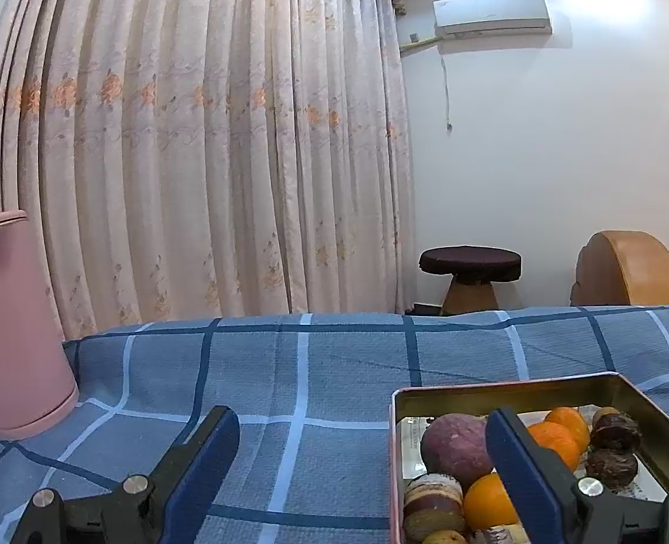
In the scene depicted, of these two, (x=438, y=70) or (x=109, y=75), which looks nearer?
(x=109, y=75)

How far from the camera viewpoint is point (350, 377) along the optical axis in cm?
32.0

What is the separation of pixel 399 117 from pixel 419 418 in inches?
94.21

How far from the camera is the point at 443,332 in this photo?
1.116 feet

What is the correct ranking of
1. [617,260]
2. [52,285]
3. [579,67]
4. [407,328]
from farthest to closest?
[579,67]
[617,260]
[52,285]
[407,328]

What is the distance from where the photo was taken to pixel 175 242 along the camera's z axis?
3.765 feet

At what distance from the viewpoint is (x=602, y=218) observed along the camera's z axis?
1.890 meters

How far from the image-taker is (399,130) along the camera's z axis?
2311 millimetres

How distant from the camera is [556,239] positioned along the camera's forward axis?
83.11 inches

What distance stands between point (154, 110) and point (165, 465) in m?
1.222

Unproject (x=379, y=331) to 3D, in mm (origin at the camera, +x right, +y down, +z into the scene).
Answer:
(44, 58, 348)

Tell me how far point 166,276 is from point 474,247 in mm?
1928

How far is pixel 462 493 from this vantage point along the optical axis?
0.535 feet

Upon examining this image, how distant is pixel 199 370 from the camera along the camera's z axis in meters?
0.339

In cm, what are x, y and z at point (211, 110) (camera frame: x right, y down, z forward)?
(-45.9, -60.5, 119.3)

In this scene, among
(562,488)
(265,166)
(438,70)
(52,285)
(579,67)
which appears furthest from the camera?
(438,70)

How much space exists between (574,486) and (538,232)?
251.8 cm

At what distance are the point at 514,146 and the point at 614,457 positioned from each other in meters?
2.432

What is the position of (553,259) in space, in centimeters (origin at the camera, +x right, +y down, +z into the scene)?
(149.0, -12.1, 214.9)

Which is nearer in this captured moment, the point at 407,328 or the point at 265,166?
the point at 407,328

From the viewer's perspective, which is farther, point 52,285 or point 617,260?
point 617,260

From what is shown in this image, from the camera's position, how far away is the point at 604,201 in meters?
1.859

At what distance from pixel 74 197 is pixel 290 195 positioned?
0.894 meters
